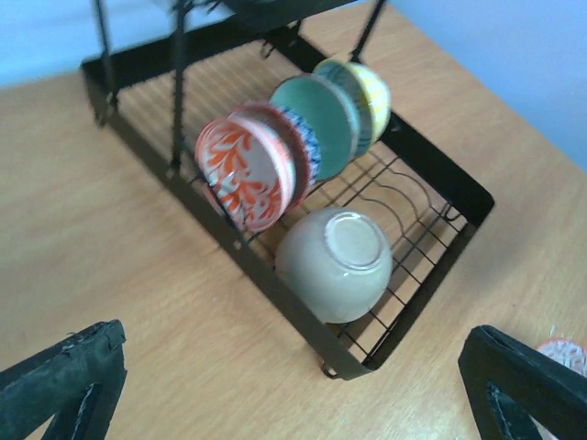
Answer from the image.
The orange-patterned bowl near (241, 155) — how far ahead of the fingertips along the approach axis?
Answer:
Looks like 303 mm.
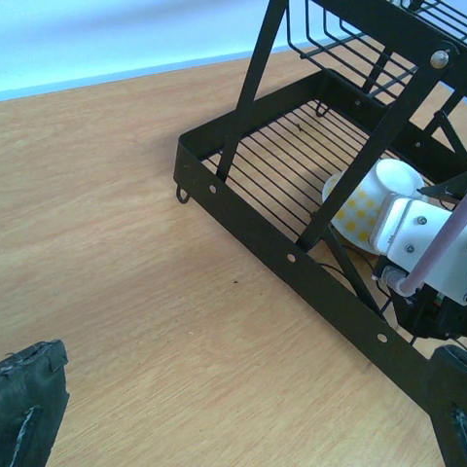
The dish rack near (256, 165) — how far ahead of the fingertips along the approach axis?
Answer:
Looks like 381 mm.
